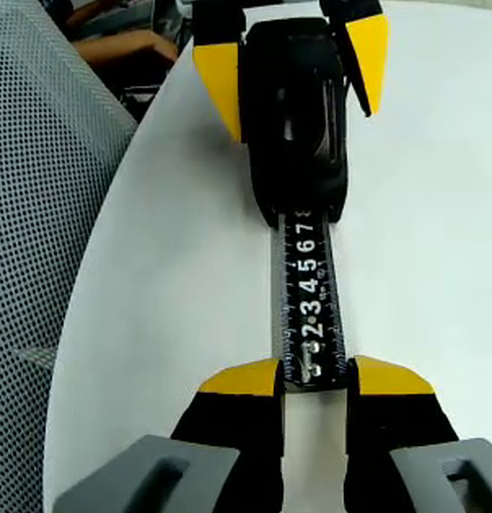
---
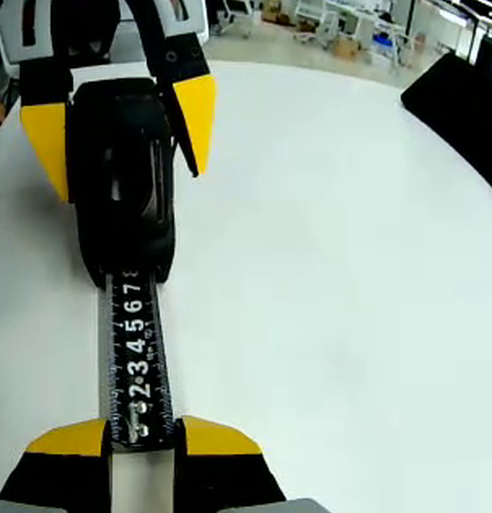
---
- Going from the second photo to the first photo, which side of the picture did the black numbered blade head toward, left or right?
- Right.
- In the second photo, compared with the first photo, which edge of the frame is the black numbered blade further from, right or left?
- Right.
